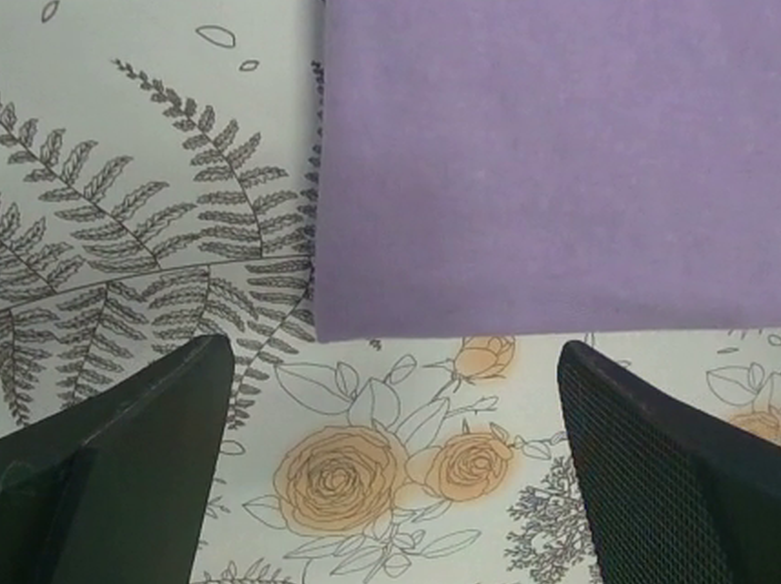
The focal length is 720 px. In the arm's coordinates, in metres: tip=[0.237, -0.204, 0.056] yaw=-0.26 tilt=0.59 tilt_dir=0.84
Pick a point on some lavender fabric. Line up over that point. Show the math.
Lavender fabric: pixel (661, 77)
Spot straight below the gripper: (350, 295)
Error right in the image ≈ 0.080 m
Error up in the image ≈ 0.052 m
Image right, in the arm's axes = (cos(yaw), sin(yaw)) = (cos(-0.26), sin(-0.26)) = (0.966, -0.257)
Image up, in the arm's axes = (-sin(yaw), cos(yaw)) = (0.257, 0.966)
Move = error right × image right + error up × image up = 0.080 × (0.966, -0.257) + 0.052 × (0.257, 0.966) = (0.091, 0.030) m
Target = tip + move = (0.237, -0.204) + (0.091, 0.030) = (0.328, -0.174) m
Length of the move = √(0.091² + 0.030²) = 0.096 m
Lined up to begin with (within 0.02 m)? 0.096 ≥ 0.02, so no
